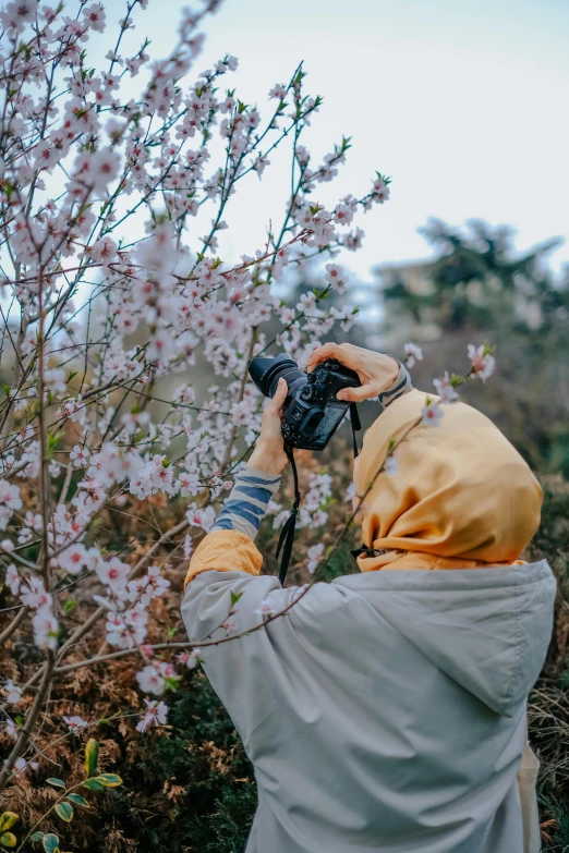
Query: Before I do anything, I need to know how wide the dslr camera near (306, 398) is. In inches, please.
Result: That'd be about 5.2 inches.
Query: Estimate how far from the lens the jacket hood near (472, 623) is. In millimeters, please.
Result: The jacket hood near (472, 623) sits about 1012 millimeters away.
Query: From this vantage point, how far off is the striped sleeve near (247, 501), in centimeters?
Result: 114.1 centimeters from the camera.
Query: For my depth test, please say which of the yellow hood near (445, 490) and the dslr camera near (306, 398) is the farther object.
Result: It's the dslr camera.
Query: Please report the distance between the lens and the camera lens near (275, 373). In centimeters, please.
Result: Around 130.1 centimeters.
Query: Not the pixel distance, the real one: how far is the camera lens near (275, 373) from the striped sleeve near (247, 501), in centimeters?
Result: 24.7 centimeters
